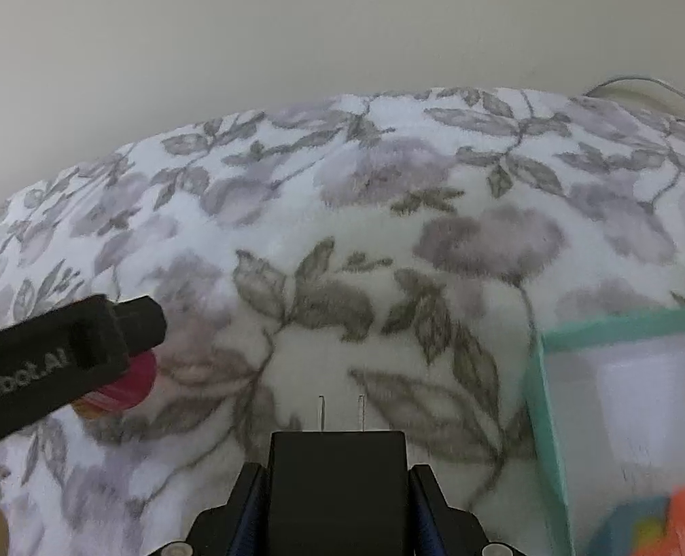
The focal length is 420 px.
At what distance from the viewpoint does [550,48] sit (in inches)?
10.49

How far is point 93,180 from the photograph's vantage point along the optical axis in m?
0.333

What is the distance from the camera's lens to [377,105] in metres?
0.285

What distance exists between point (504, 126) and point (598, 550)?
238 mm

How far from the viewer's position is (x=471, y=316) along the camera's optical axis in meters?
0.165

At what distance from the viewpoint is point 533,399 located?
0.418 ft

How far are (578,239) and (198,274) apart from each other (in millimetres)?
194

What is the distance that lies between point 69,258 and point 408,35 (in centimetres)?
30.4

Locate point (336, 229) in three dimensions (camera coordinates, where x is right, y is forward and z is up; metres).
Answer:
(-0.003, 0.212, 0.025)

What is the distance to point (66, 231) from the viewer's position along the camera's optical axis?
0.293m

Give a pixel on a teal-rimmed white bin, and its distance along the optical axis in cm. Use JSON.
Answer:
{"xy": [546, 423], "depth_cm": 11.0}

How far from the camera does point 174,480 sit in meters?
0.147

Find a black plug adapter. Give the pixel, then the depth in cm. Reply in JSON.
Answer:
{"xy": [335, 525], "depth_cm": 8.8}

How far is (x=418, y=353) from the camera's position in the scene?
0.528 ft

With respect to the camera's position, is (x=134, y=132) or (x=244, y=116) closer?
(x=244, y=116)

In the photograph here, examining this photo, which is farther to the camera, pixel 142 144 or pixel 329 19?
pixel 142 144

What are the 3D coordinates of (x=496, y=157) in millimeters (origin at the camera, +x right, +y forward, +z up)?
(88, 226, 73)

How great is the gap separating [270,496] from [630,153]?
275 millimetres

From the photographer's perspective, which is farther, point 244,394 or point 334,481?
point 244,394
